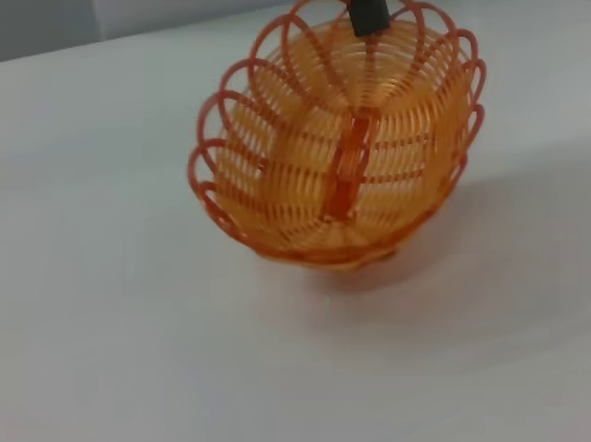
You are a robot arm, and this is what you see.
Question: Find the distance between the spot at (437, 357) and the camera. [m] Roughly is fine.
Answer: About 0.34 m.

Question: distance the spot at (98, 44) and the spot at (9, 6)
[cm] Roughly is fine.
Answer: About 28 cm.

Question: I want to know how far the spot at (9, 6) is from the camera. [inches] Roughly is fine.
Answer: About 40 in.

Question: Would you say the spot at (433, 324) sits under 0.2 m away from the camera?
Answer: No.

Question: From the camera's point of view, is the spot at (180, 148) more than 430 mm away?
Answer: Yes.

